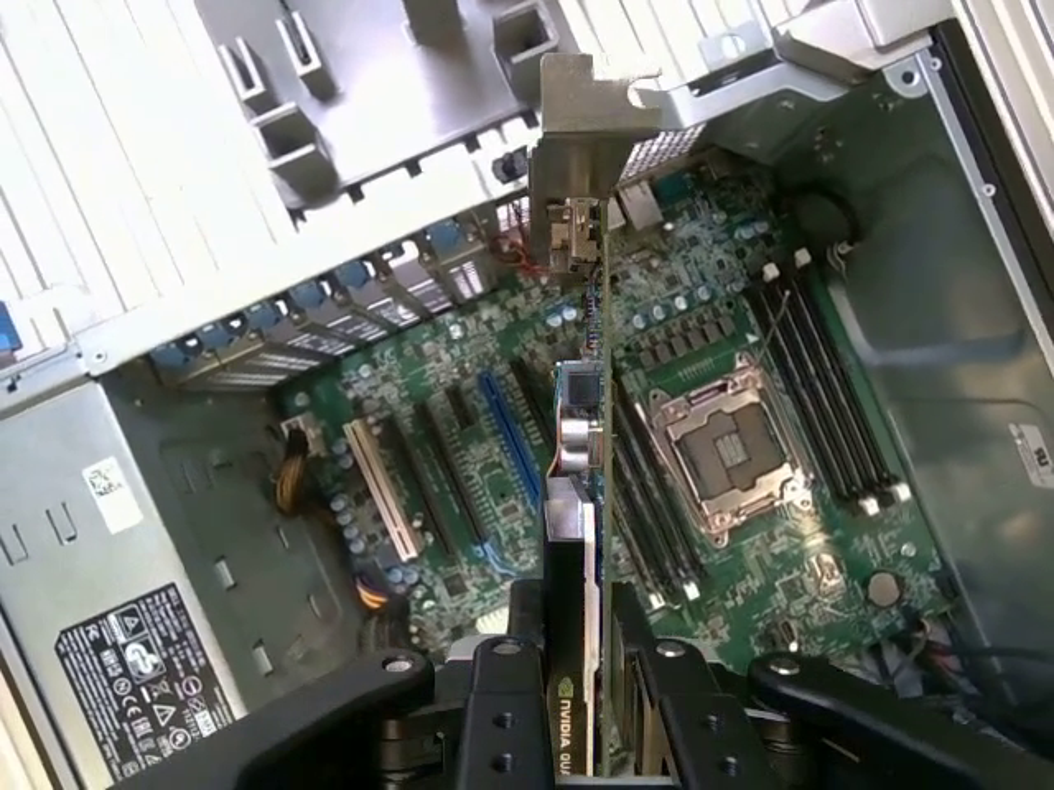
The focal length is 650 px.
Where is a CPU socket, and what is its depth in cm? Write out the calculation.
Location: (727, 443)
Edges: (703, 387), (757, 514)
Size in the image = sqrt((757 - 703)^2 + (514 - 387)^2) = 138 px
Physical size ≈ 8.2 cm
Distance from the camera = focal length * physical size / size in the image = 650 * 8.2 / 138 = 38.6 cm
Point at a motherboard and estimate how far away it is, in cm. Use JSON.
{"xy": [769, 527], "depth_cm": 38.5}
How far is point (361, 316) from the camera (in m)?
0.307
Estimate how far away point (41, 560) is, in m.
0.237
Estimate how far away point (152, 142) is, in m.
0.402
